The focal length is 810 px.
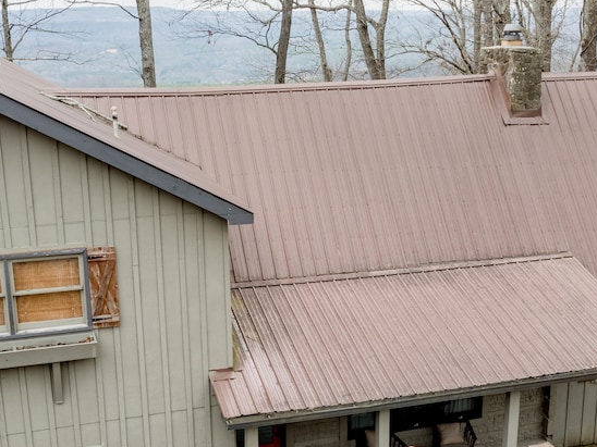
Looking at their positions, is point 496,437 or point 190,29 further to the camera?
point 190,29

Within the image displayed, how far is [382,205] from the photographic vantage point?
13.0 m

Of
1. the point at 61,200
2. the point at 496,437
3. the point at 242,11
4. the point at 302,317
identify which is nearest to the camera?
the point at 61,200

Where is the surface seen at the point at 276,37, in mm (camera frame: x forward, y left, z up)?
(28627, 746, 6365)

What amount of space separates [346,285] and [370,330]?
3.82 feet

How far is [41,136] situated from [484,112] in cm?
831

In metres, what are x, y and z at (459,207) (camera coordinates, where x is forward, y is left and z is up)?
(13.28, -2.63, 0.26)

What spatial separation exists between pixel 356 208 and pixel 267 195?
142 cm

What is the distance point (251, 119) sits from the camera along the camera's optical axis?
43.7 feet

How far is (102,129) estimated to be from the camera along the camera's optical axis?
966cm

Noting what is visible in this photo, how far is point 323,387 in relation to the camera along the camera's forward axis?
975 cm

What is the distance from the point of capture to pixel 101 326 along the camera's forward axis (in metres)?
9.32

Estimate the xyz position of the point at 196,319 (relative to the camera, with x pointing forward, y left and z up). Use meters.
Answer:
(9.74, 1.22, -1.16)

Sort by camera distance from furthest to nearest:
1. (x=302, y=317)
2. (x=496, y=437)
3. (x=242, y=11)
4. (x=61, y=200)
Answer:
(x=242, y=11) → (x=496, y=437) → (x=302, y=317) → (x=61, y=200)

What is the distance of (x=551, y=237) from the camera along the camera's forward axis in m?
13.4

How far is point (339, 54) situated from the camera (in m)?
33.4

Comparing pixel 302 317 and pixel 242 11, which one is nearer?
pixel 302 317

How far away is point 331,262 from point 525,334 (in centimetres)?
303

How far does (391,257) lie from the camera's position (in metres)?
12.5

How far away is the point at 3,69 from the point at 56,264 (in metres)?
3.84

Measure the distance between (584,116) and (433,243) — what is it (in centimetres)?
432

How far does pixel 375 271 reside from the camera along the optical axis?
484 inches

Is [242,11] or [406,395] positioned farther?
[242,11]
